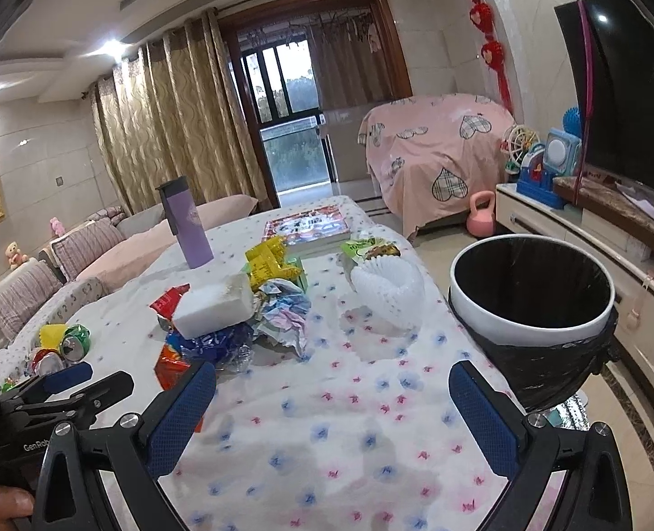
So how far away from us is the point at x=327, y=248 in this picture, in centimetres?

45.8cm

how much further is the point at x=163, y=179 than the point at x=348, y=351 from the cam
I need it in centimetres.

195.3cm

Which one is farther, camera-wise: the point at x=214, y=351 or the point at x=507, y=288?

The point at x=507, y=288

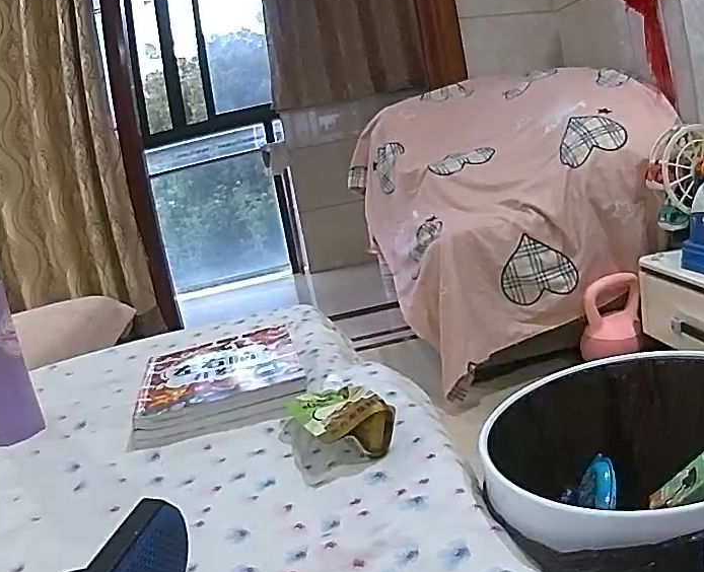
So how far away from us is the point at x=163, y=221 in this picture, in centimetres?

393.3cm

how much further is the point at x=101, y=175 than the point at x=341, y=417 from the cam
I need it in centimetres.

186.5cm

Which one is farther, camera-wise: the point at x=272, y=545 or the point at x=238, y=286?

The point at x=238, y=286

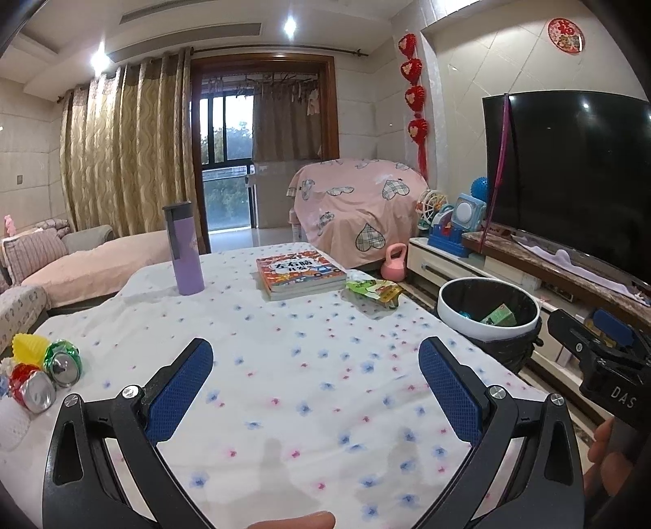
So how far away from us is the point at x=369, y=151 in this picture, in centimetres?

241.5cm

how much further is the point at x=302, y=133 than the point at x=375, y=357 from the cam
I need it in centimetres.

306.0cm

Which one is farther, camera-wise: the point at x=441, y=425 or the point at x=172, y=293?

The point at x=172, y=293

